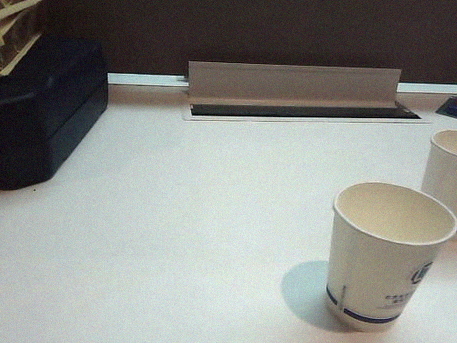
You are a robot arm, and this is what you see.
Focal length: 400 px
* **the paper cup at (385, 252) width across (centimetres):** 6.6
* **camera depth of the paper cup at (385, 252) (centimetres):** 23.4
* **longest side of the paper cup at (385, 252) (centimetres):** 10.2
